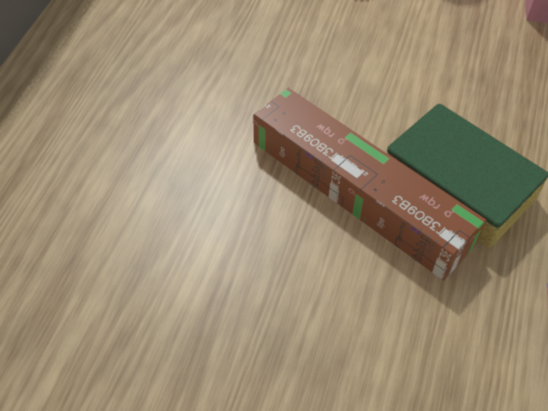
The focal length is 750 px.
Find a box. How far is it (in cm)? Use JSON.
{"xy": [368, 182], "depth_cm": 57.2}
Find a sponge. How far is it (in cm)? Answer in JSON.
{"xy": [471, 169], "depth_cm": 58.5}
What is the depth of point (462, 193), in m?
0.57
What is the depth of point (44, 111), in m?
0.66
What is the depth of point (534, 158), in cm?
63.6
